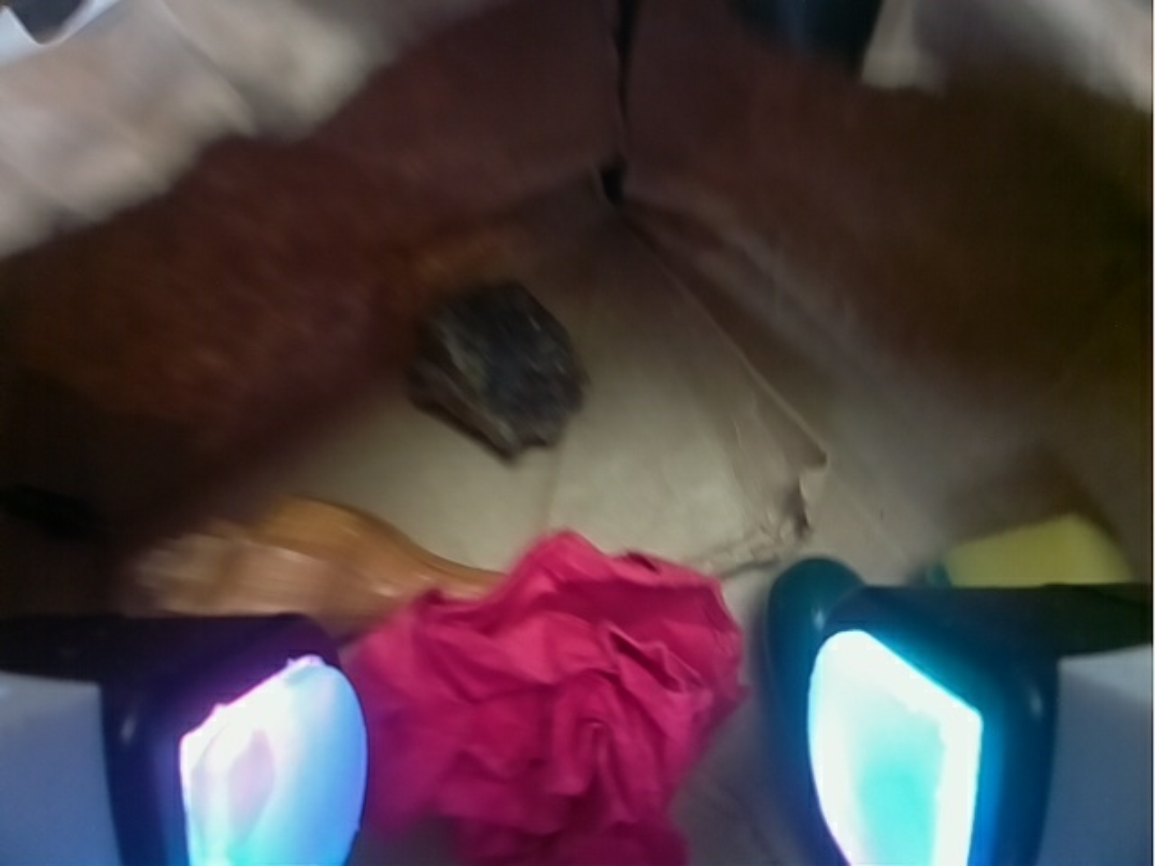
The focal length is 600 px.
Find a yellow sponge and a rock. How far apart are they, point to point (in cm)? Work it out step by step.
Yellow sponge: pixel (1040, 547), depth ≈ 10.6 cm
Rock: pixel (498, 365), depth ≈ 12.2 cm
Difference across the image ≈ 10.9 cm
Depth difference = 12.2 - 10.6 = 1.6 cm
Straight-line distance = √(difference across the image² + depth difference²) = √(10.9² + 1.6²) = 11.0 cm
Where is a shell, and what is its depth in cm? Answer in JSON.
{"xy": [296, 554], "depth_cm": 10.6}
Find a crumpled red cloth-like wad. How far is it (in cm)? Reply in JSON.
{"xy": [560, 693], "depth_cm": 8.2}
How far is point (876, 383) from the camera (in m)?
0.130
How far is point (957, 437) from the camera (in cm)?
12.2
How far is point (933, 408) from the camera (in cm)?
12.4
